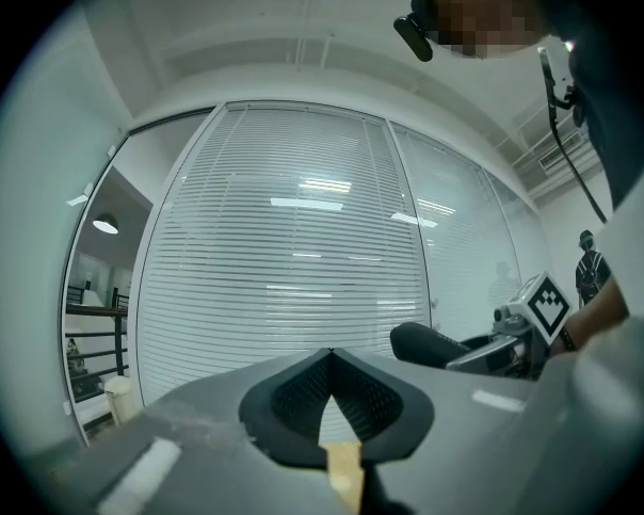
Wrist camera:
If I'm looking through this camera, how far away is the spot at column 228, row 148? 62.6 centimeters
the depth at the spot at column 244, row 225? 54.8 centimeters
Let me know the depth of the spot at column 196, row 257. 48.9 centimeters
What's the range from the camera to the spot at column 251, row 225? 55.1 centimeters
